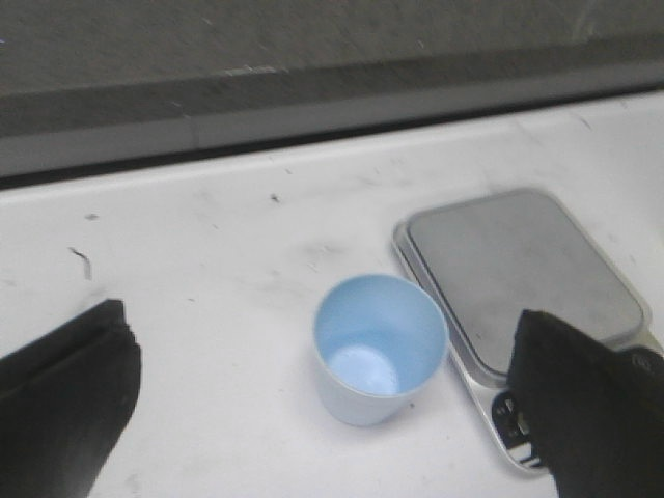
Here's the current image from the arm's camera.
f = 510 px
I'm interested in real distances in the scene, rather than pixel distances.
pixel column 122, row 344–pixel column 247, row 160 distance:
0.391 m
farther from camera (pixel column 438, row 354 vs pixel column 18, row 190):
Pixel column 18, row 190
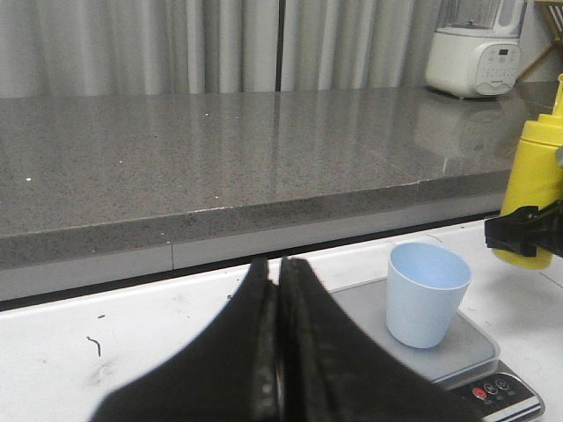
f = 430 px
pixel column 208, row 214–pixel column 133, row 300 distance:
0.136 m
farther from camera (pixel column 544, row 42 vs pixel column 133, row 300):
Pixel column 544, row 42
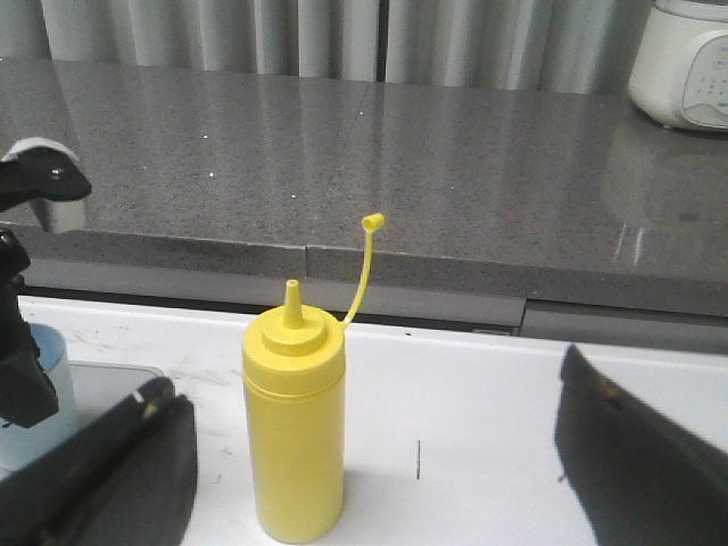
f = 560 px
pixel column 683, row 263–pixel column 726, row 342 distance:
0.102 m
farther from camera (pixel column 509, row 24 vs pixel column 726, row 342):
Pixel column 509, row 24
